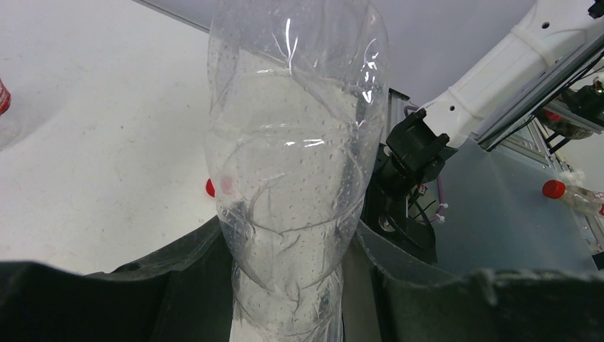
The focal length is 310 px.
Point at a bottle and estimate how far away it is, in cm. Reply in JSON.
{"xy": [584, 199], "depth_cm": 69.1}
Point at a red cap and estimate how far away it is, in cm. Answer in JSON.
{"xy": [554, 188], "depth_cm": 67.8}
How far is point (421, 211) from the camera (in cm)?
52.2
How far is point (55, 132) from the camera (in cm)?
39.9
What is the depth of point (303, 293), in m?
0.11
